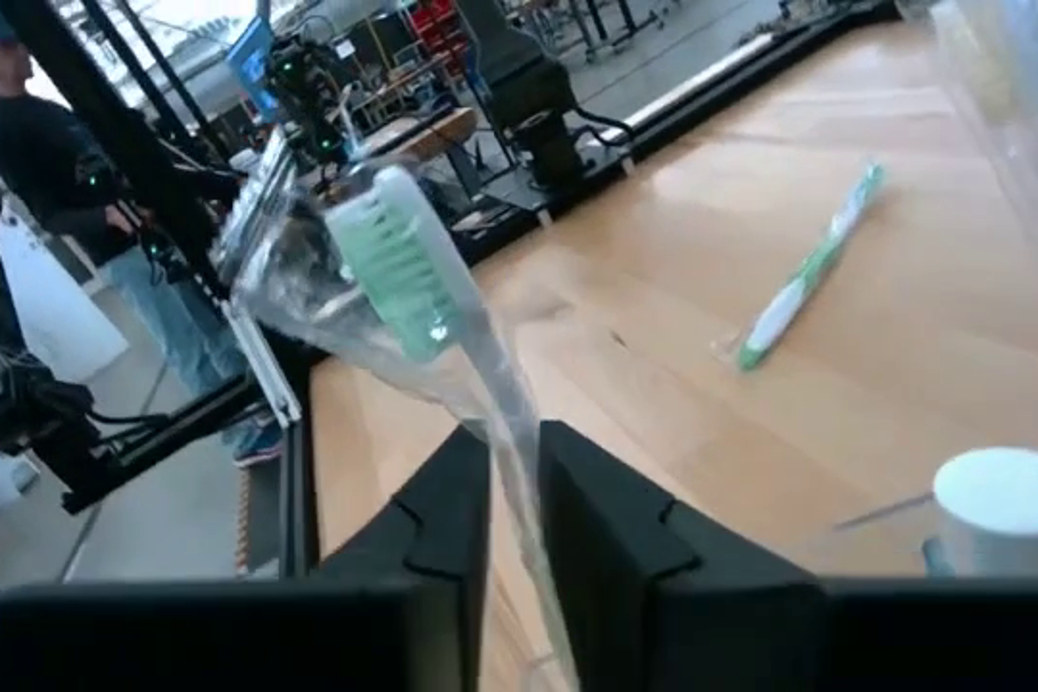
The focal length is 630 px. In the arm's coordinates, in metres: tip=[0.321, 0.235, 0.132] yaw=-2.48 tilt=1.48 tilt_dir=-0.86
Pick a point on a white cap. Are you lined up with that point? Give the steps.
White cap: pixel (1006, 487)
Where the gripper would land if lowered vertically: below the picture
Offset right in the picture ~ 0.066 m
Offset up in the picture ~ -0.012 m, ignoring height (the point only appears above the landing spot because of the viewpoint)
Picture right, in the arm's axes = (cos(yaw), sin(yaw)) = (cos(-2.48), sin(-2.48)) = (-0.789, -0.614)
Picture up, in the arm's axes = (-sin(yaw), cos(yaw)) = (0.614, -0.789)
Move = offset right * picture right + offset up * picture up = 0.066 * (-0.789, -0.614) + (-0.012) * (0.614, -0.789) = (-0.059, -0.031) m
New position = tip + move = (0.321, 0.235) + (-0.059, -0.031) = (0.262, 0.204) m
Distance to move = sqrt((-0.059)**2 + (-0.031)**2) = 0.067 m
Lined up (within 0.02 m)? 0.067 >= 0.02, so no
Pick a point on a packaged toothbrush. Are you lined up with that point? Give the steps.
Packaged toothbrush: pixel (391, 260)
Where the gripper would land if lowered vertically: below the picture
Offset right in the picture ~ -0.005 m
Offset up in the picture ~ 0.015 m
Picture right, in the arm's axes = (cos(yaw), sin(yaw)) = (cos(-2.48), sin(-2.48)) = (-0.789, -0.614)
Picture up, in the arm's axes = (-sin(yaw), cos(yaw)) = (0.614, -0.789)
Move = offset right * picture right + offset up * picture up = -0.005 * (-0.789, -0.614) + 0.015 * (0.614, -0.789) = (0.013, -0.009) m
New position = tip + move = (0.321, 0.235) + (0.013, -0.009) = (0.334, 0.226) m
Distance to move = sqrt(0.013**2 + (-0.009)**2) = 0.016 m
Lined up (within 0.02 m)? 0.016 < 0.02, so yes
